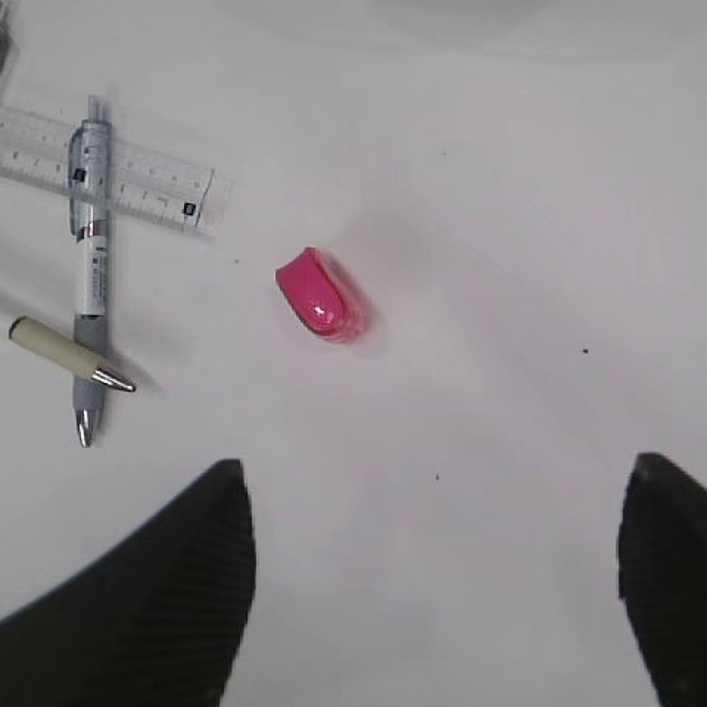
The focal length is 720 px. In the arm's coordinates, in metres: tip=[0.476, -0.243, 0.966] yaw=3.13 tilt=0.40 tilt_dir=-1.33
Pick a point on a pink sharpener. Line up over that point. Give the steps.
Pink sharpener: pixel (320, 293)
Going straight down, the gripper lands at: (468, 370)
Error right in the picture ≈ -0.054 m
Error up in the picture ≈ 0.032 m
Picture right, in the arm's axes = (cos(yaw), sin(yaw)) = (cos(3.13), sin(3.13)) = (-1.000, 0.012)
Picture up, in the arm's axes = (-sin(yaw), cos(yaw)) = (-0.012, -1.000)
Move = error right × picture right + error up × picture up = -0.054 × (-1.000, 0.012) + 0.032 × (-0.012, -1.000) = (0.054, -0.033) m
New position = tip + move = (0.476, -0.243) + (0.054, -0.033) = (0.530, -0.276) m
Length of the move = √(0.054² + (-0.033)²) = 0.063 m
Already lined up (within 0.02 m)? 0.063 ≥ 0.02, so no
